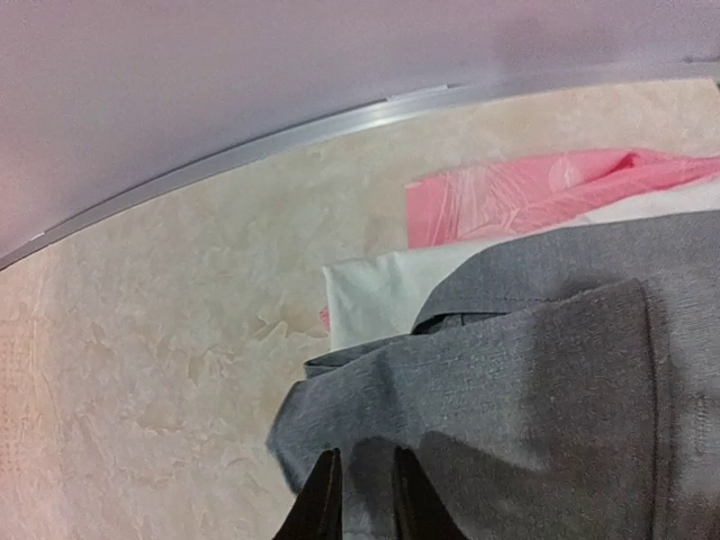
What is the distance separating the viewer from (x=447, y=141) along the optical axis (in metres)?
0.21

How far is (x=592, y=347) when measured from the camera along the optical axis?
108 millimetres

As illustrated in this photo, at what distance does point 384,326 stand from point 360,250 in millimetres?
65

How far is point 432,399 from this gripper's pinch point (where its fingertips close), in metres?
0.03

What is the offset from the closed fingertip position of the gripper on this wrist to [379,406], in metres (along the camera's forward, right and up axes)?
(0.026, 0.005, 0.008)

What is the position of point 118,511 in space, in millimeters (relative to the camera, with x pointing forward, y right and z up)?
(248, -218, -217)

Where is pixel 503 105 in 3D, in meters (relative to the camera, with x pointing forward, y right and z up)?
(0.207, 0.086, 0.099)

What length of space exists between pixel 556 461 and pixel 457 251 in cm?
9.7

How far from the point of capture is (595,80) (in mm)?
193

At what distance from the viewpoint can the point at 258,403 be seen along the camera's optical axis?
22.2 centimetres

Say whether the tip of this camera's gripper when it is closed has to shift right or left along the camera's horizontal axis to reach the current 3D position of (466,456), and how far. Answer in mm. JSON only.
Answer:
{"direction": "right", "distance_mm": 32}

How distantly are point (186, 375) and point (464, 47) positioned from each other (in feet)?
0.92

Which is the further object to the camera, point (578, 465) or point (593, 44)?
point (593, 44)

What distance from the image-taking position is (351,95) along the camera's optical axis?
236 mm

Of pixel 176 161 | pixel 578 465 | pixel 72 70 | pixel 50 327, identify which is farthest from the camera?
pixel 50 327

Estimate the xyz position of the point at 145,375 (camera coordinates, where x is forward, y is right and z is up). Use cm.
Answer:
(25.9, -16.8, -8.3)

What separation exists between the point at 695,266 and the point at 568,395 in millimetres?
73

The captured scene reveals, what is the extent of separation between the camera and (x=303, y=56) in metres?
0.20

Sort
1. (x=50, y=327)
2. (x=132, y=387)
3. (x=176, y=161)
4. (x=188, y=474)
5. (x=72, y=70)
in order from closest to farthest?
1. (x=72, y=70)
2. (x=188, y=474)
3. (x=132, y=387)
4. (x=176, y=161)
5. (x=50, y=327)

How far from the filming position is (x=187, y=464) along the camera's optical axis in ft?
0.76

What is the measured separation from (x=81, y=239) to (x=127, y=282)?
4.49 inches

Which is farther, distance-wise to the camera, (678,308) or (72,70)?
(72,70)

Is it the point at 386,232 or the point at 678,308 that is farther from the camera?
the point at 386,232

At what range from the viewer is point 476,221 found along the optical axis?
188 millimetres

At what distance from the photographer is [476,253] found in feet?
0.49

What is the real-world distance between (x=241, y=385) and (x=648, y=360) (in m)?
0.22

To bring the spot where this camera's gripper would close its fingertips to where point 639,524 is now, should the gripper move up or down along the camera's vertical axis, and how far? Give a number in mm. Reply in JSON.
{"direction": "down", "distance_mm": 30}
